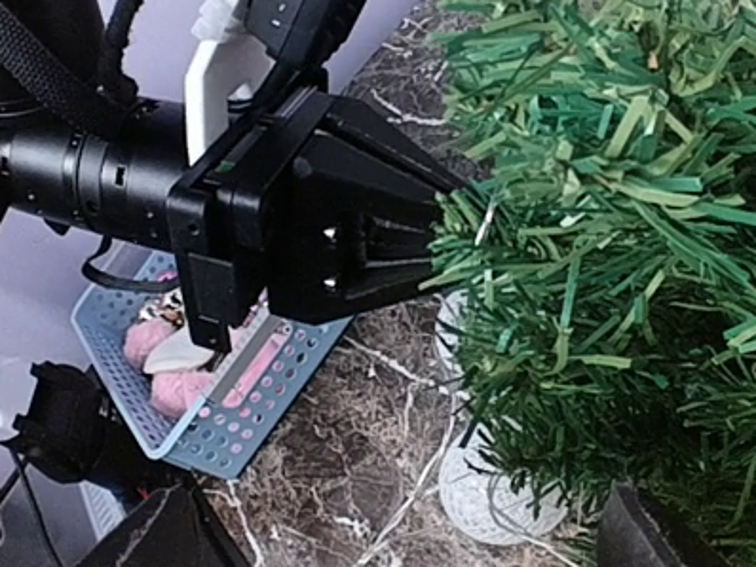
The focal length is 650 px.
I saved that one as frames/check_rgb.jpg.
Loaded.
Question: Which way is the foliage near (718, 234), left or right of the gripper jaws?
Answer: Right

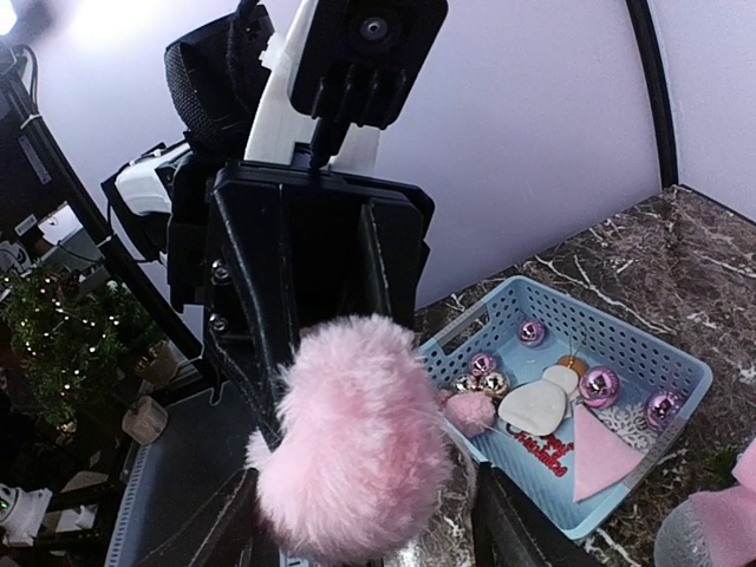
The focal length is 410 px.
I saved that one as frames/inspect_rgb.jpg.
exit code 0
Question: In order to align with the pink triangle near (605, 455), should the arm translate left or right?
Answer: Right

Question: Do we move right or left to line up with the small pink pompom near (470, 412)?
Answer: Right

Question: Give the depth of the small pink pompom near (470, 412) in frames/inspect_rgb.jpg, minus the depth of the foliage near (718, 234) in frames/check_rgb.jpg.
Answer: 33.1 centimetres

